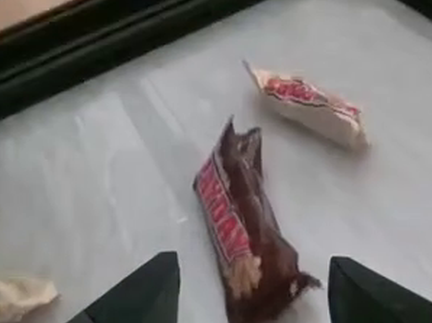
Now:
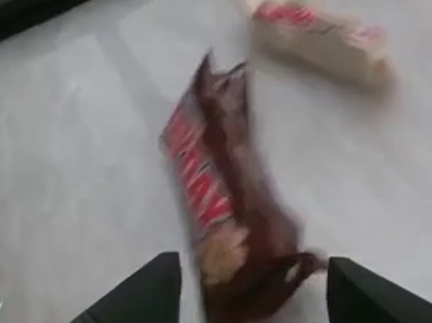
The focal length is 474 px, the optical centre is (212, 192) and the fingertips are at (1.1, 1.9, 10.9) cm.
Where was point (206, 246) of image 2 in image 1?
[233, 269]
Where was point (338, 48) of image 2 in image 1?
[329, 119]
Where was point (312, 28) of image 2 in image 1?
[309, 102]
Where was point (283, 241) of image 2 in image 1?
[287, 265]
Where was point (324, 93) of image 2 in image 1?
[318, 153]
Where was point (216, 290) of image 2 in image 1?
[239, 300]
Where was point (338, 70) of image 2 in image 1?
[329, 135]
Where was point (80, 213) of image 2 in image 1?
[132, 243]
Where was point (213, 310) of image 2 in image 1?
[238, 316]
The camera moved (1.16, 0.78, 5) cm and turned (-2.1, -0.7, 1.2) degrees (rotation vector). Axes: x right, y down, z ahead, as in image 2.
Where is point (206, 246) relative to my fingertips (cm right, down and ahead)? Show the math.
Same point in image 1: (233, 269)
Lens distortion: small
Corrected for the turn = (233, 269) rotated by (2.1, 0.7, -1.2) degrees = (240, 251)
Disparity in x = 240 - 206 = 34 px
Pixels from centre = 240 - 212 = 28 px
Depth = (focal length × move right - pixels from centre × move ahead) / disparity = (474 × 1.16 - 28 × 5) / 34 = (549.84 - 140) / 34 = 409.84 / 34 = 12.1 cm
Right of the camera = (x - centre x) × depth / focal length = (206 - 212) × 12.1 / 474 = -0.2 cm
Down from the camera = (y - centre y) × depth / focal length = (246 - 192) × 12.1 / 474 = 1.4 cm
From the fingertips = (right, down, depth) - fingertips = (-0.2, 1.4, 12.1) - (1.1, 1.9, 10.9) = (-1.3, -0.5, 1.2) cm
Between the fingers? maybe
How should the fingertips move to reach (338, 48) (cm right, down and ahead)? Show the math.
Same point in image 1: (329, 119)
Lens distortion: small
Corrected for the turn = (329, 119) rotated by (2.1, 0.7, -1.2) degrees = (334, 98)
Disparity in y = 98 - 48 = 50 px
Pixels from centre = 98 - 192 = -94 px
Depth = (focal length × move down - pixels from centre × move ahead) / disparity = (474 × 0.78 - (-94) × 5) / 50 = (369.72 - (-470)) / 50 = 839.72 / 50 = 16.8 cm
Right of the camera = (x - centre x) × depth / focal length = (338 - 212) × 16.8 / 474 = 4.5 cm
Down from the camera = (y - centre y) × depth / focal length = (48 - 192) × 16.8 / 474 = -5.1 cm
From the fingertips = (right, down, depth) - fingertips = (4.5, -5.1, 16.8) - (1.1, 1.9, 10.9) = (3.4, -7.0, 5.9) cm
Between the fingers? no
